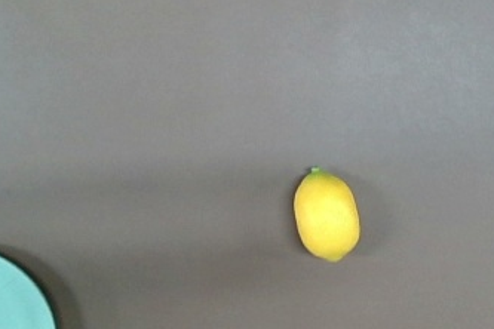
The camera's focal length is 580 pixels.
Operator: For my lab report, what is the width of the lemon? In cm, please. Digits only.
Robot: 6.0
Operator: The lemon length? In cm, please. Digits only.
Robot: 9.1
